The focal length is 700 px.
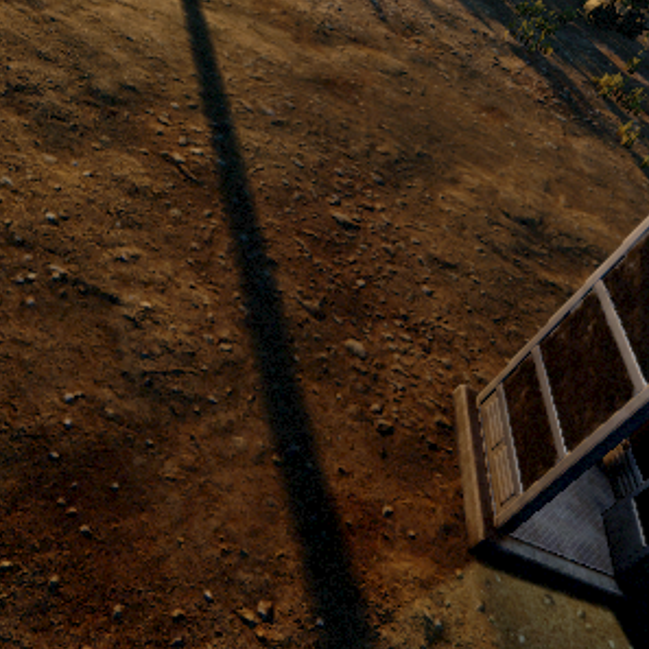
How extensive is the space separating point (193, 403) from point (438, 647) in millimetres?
1744

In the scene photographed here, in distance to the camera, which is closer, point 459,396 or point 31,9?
point 459,396

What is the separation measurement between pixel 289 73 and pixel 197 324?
4125 millimetres

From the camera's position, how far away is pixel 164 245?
189 inches

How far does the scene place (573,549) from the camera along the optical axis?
4500 mm

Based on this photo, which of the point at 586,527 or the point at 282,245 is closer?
the point at 586,527

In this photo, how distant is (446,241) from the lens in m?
6.57

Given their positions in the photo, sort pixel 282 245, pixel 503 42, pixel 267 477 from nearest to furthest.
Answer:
pixel 267 477 → pixel 282 245 → pixel 503 42

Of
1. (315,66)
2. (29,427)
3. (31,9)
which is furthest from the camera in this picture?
(315,66)

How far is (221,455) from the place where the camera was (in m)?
3.96

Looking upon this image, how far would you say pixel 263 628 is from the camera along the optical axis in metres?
3.47

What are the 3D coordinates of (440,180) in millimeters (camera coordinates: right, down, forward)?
(1216, -1572, 7424)

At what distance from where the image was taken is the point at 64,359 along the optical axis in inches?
151

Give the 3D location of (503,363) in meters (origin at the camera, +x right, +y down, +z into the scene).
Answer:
(1.37, 0.26, 5.73)

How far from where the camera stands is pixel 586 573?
445 cm

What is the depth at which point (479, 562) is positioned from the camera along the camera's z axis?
432 centimetres

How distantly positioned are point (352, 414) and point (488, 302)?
2.14 m

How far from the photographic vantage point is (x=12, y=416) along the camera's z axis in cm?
350

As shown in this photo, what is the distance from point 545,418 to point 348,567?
4.57ft

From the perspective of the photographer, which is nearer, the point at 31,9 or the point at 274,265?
the point at 274,265

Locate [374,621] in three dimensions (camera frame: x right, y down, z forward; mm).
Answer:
(223, 1409, 3747)

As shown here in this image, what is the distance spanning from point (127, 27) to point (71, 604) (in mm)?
5373

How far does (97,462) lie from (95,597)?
641mm
